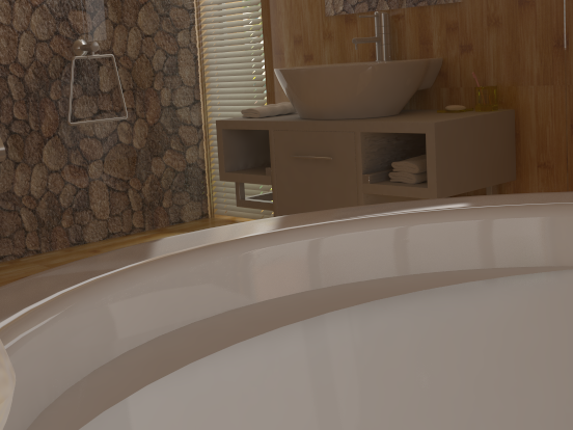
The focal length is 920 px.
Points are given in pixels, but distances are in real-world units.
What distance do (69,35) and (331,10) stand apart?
120 cm

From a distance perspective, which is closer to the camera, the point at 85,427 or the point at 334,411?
the point at 85,427

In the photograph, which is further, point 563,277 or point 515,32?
point 515,32

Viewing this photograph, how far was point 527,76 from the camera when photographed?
3.47 meters

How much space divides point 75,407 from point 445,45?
10.9ft

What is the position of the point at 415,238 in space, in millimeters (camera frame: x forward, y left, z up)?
(841, -115, -20)

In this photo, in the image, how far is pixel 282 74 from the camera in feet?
11.9

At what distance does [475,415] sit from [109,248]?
349 cm

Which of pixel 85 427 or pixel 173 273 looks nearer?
pixel 85 427

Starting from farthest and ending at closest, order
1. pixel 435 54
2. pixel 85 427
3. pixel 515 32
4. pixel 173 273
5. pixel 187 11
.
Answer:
1. pixel 187 11
2. pixel 435 54
3. pixel 515 32
4. pixel 173 273
5. pixel 85 427

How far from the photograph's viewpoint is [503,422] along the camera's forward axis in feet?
2.82

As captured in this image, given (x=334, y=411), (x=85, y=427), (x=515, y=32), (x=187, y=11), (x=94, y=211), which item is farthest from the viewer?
(x=187, y=11)

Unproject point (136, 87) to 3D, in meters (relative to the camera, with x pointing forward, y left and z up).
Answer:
(4.44, 0.73, 0.62)

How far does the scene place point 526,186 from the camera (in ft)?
11.6

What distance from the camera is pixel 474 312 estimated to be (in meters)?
0.85

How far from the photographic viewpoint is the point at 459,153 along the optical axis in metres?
3.30

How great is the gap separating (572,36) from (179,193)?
256 centimetres

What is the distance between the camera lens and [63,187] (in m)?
4.19

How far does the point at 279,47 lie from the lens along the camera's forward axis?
4326 millimetres

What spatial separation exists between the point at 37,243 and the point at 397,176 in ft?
5.61

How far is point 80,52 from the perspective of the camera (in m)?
4.16

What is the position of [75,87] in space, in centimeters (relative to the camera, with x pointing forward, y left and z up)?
(419, 98, 59)

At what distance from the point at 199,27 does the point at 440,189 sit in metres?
1.95
